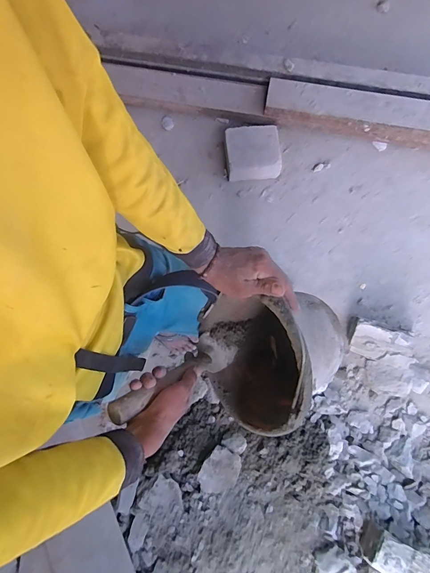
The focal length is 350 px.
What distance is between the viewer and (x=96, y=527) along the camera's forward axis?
103.8 cm

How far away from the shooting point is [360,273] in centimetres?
132.9

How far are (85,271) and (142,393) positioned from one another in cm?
21.0

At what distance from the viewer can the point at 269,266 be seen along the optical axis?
46.8cm

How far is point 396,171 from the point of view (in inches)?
53.44

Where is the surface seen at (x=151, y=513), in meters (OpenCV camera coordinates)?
(-0.195, 0.692, 1.061)

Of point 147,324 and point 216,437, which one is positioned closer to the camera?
point 147,324

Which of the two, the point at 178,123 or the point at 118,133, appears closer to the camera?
the point at 118,133

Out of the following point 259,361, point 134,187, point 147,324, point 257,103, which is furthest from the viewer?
point 257,103

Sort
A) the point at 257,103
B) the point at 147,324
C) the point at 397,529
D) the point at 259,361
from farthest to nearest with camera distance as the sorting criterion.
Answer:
the point at 257,103, the point at 397,529, the point at 259,361, the point at 147,324

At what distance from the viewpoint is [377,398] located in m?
1.28

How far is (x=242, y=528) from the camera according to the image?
1037 mm

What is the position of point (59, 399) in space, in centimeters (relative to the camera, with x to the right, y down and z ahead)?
(-16.5, 12.1, 37.0)

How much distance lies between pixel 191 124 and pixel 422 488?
1571 mm

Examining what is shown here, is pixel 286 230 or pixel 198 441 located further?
pixel 286 230

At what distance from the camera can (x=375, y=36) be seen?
60.22 inches

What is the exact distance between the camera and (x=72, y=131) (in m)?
0.28

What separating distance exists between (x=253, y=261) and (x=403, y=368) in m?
1.01

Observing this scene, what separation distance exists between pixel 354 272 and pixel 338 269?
2.32 inches

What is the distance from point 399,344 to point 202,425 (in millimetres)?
737

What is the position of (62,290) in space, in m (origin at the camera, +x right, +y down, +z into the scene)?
(-0.150, 0.004, 0.341)

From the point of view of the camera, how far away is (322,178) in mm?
1380

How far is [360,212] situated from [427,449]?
2.955 ft
